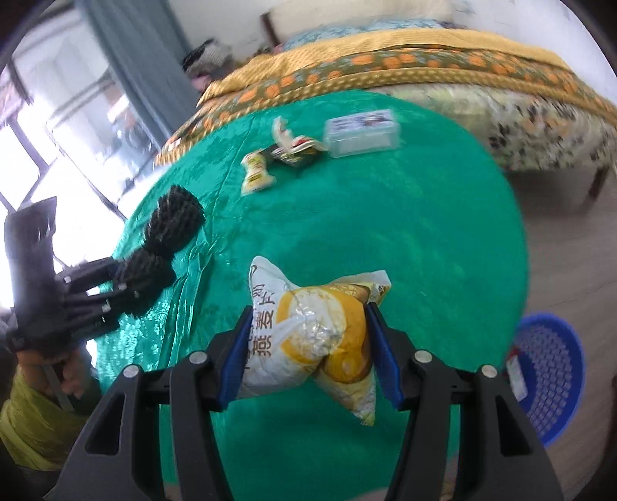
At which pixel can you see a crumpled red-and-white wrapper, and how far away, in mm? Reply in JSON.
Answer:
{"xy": [295, 147], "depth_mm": 272}

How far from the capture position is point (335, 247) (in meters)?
0.20

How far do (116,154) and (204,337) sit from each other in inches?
113.34

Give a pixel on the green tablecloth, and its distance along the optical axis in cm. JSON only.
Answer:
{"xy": [385, 231], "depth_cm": 19.5}

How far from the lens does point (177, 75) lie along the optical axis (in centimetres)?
121.5

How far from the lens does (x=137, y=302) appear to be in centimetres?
14.3

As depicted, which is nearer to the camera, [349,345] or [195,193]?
[349,345]

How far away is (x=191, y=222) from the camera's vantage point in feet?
0.60

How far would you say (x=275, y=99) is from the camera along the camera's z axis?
46.8 cm

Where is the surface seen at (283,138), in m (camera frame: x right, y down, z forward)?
(-0.031, -0.146, 0.274)

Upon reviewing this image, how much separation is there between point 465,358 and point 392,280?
0.08 metres

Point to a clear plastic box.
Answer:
(361, 135)

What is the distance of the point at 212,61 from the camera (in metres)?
1.47

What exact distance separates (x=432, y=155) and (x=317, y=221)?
15.9 centimetres

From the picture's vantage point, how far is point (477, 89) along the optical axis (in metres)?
0.35

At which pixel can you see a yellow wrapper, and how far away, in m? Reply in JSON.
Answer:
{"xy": [257, 176], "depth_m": 0.270}

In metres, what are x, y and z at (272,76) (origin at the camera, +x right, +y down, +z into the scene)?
(-0.136, -0.678, 0.705)

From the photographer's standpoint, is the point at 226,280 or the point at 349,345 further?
the point at 226,280

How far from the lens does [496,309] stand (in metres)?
0.13

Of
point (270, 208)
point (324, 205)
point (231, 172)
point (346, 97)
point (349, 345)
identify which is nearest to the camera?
point (349, 345)

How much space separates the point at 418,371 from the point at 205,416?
0.223 feet
